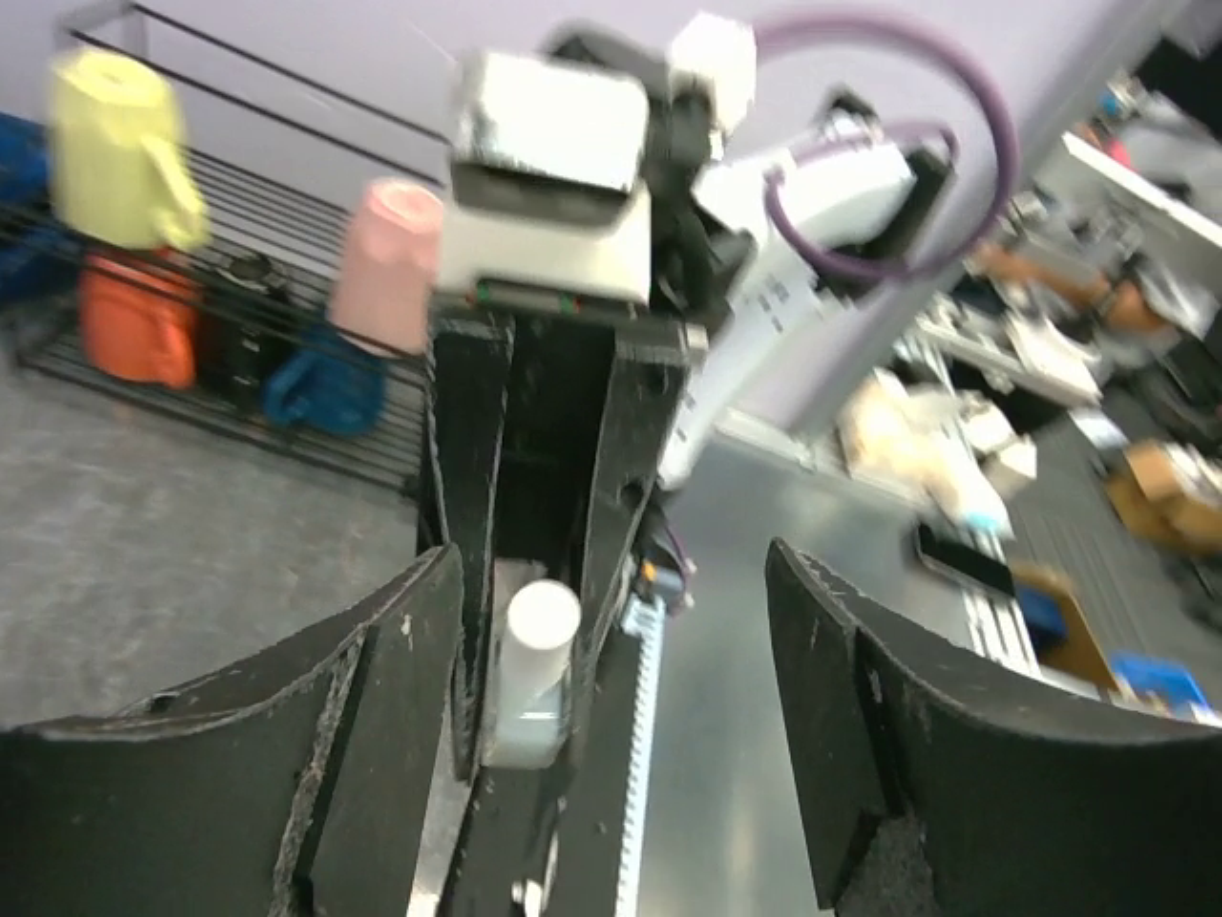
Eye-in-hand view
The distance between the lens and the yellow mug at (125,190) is 51.6 centimeters.
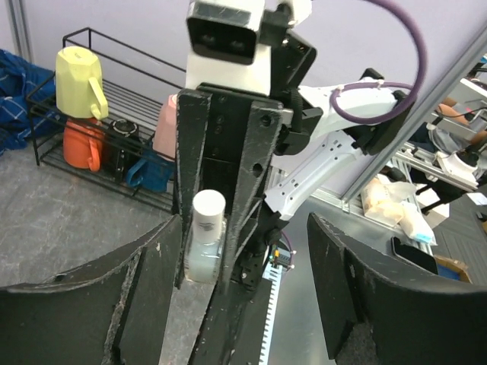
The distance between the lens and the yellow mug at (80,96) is 54.8 centimeters.
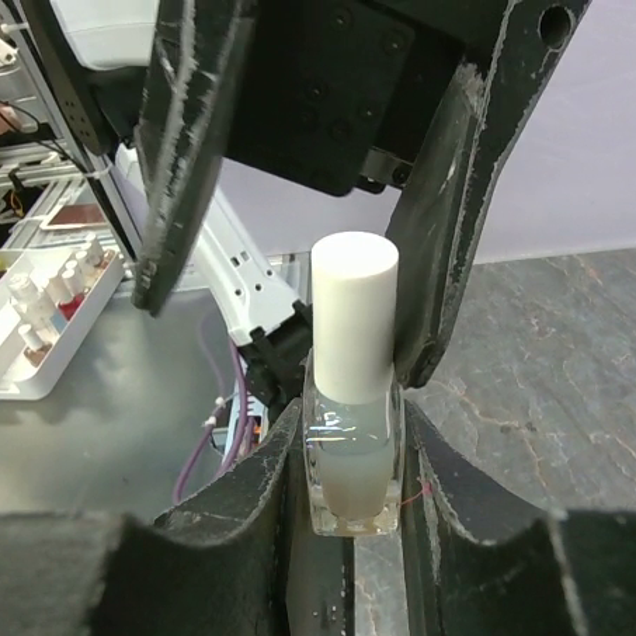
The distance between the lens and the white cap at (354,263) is 9.2 centimeters.
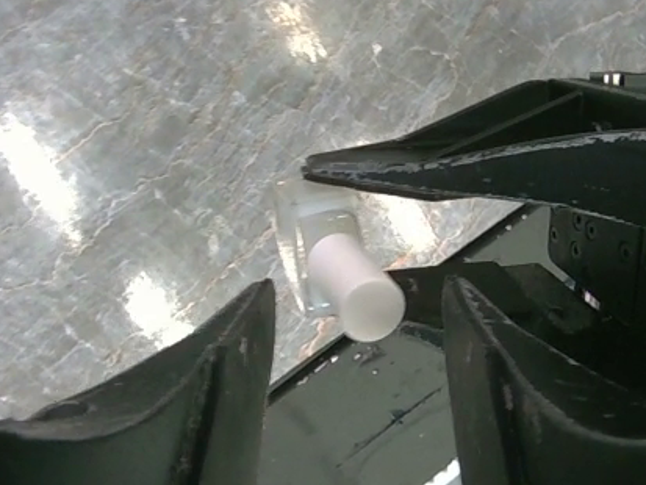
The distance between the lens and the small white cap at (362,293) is 13.2 centimeters.
